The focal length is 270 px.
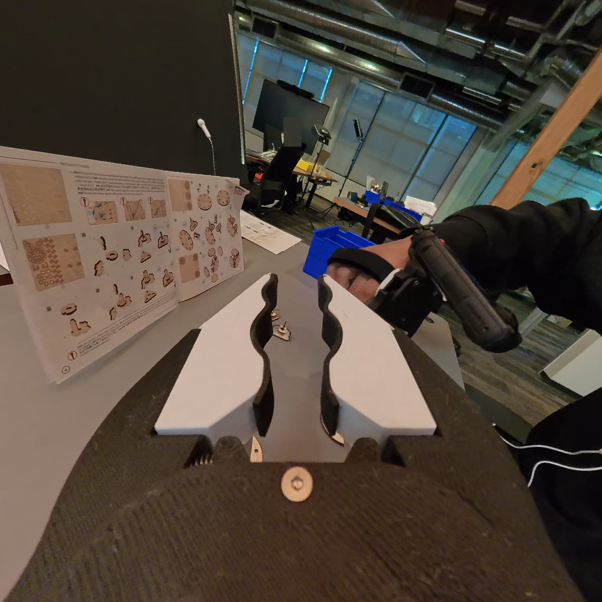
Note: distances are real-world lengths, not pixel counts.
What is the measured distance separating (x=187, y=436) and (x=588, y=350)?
3.558 m

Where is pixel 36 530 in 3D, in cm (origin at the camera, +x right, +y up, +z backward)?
(-15.6, -13.6, -15.6)

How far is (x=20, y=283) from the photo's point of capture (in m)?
0.183

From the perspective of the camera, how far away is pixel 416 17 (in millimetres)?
3430

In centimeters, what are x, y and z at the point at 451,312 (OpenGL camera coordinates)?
(181.5, -13.9, -318.3)

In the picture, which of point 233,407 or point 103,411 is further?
point 103,411

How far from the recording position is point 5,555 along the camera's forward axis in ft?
0.473

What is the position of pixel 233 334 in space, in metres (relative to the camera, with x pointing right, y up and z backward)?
(-0.023, -0.012, -0.092)

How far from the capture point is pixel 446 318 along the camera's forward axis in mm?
3087

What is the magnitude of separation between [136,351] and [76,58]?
0.911 feet

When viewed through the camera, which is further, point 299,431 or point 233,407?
point 299,431

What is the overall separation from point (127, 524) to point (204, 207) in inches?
15.99

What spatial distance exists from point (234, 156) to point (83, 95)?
0.854ft

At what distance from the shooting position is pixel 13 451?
7.12 inches

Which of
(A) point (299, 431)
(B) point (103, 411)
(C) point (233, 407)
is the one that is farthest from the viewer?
(A) point (299, 431)

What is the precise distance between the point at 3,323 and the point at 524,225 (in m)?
0.588

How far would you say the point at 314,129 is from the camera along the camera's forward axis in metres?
3.742

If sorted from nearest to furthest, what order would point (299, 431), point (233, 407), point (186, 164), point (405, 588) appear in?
1. point (405, 588)
2. point (233, 407)
3. point (299, 431)
4. point (186, 164)

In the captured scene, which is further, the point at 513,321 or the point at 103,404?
the point at 103,404

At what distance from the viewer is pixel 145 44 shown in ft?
0.992

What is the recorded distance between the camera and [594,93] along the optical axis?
202.1cm

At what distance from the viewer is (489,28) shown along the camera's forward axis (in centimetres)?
327.1

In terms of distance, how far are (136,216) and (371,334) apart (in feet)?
0.924
